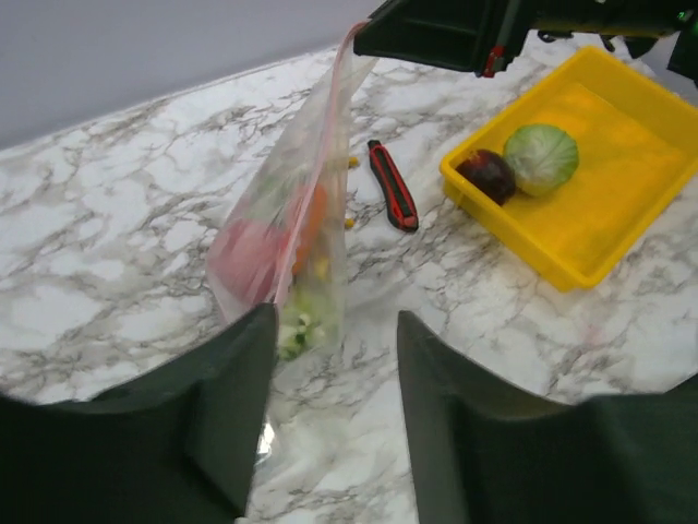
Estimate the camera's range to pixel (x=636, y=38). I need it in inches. 11.7 in
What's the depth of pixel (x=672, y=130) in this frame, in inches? 25.9 in
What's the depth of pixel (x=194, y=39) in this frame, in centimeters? 63.6 cm
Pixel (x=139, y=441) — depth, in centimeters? 5.5 cm
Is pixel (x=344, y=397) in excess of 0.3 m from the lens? yes
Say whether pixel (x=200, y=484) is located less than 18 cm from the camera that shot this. yes
